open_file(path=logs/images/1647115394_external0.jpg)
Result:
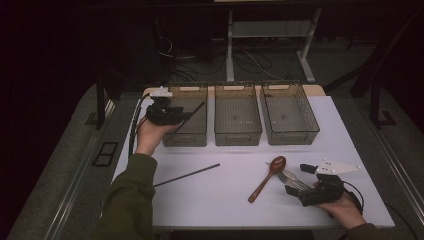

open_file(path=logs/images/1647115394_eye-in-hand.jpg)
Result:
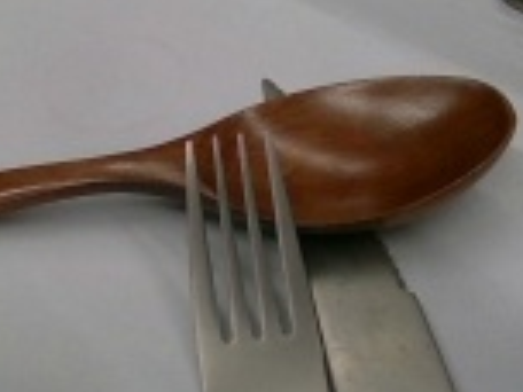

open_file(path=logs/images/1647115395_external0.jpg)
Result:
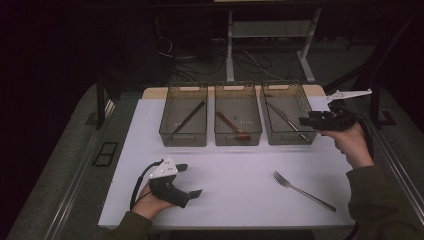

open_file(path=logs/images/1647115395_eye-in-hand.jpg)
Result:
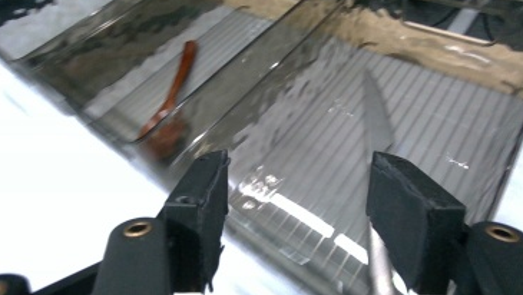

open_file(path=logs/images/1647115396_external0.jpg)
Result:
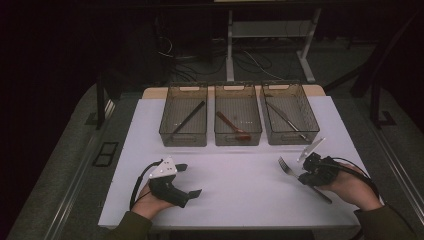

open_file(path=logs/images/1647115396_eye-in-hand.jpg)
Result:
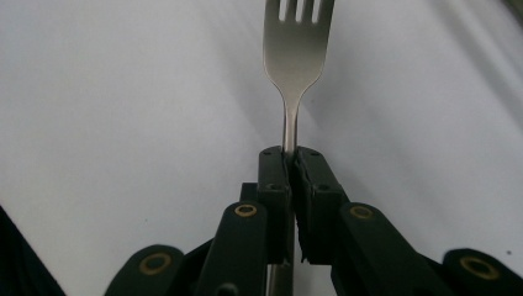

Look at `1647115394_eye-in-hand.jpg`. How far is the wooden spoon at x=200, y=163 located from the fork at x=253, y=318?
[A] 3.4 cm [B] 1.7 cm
[A] 3.4 cm
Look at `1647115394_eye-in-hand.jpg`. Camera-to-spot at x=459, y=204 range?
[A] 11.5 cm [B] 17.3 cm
[B] 17.3 cm
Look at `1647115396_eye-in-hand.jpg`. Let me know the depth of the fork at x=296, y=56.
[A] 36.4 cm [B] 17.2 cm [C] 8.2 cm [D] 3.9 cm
[C] 8.2 cm
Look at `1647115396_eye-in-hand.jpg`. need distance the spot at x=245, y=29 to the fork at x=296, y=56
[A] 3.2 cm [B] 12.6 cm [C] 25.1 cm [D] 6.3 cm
[D] 6.3 cm
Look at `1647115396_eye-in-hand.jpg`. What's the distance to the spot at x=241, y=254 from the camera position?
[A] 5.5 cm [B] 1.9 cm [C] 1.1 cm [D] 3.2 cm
[A] 5.5 cm
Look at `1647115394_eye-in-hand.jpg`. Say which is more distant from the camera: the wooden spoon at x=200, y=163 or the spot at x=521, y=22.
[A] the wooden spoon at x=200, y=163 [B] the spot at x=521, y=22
[B] the spot at x=521, y=22
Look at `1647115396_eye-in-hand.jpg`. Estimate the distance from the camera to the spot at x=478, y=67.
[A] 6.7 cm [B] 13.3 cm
[B] 13.3 cm
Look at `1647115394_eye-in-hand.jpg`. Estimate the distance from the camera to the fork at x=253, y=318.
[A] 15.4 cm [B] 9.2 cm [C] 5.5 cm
[A] 15.4 cm
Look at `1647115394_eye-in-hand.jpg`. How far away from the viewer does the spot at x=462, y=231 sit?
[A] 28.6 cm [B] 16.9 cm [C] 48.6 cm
[B] 16.9 cm
